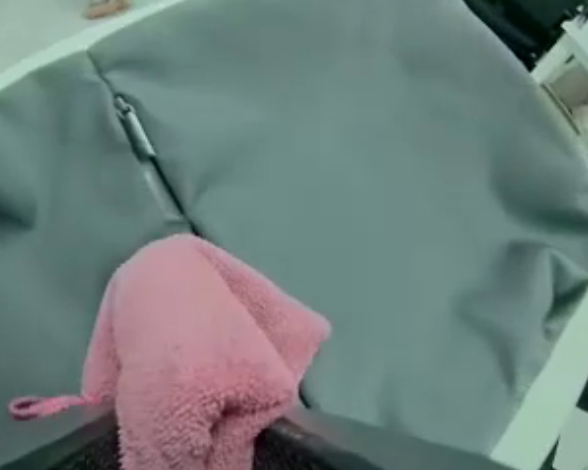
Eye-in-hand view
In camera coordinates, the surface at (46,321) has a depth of 0.096 m.
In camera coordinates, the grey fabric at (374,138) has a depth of 0.173 m.
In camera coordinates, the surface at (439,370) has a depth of 0.133 m.
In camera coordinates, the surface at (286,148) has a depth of 0.153 m.
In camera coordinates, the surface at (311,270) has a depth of 0.137 m.
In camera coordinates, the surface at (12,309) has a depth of 0.091 m.
